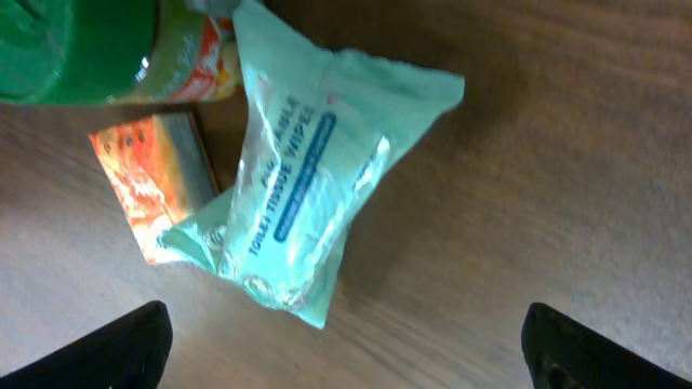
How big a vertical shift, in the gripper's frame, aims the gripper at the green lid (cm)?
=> It's 6.9 cm up.
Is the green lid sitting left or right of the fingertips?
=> The green lid? left.
